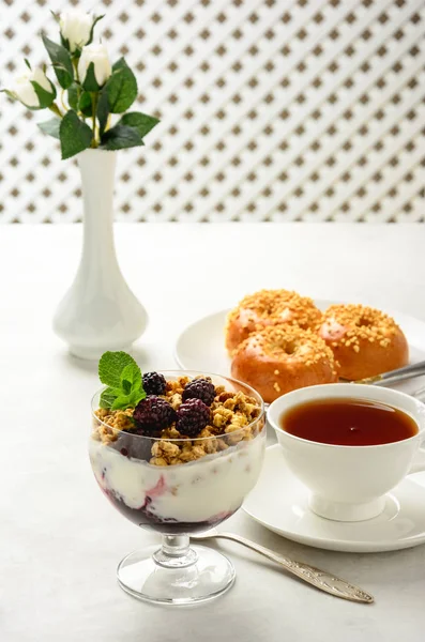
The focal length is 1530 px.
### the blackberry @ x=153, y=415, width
2.2 centimetres

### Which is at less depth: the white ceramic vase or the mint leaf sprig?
the mint leaf sprig

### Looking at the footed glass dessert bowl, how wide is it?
9.1 centimetres

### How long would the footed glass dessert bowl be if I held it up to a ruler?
12.9 centimetres

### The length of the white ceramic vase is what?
16.6 centimetres

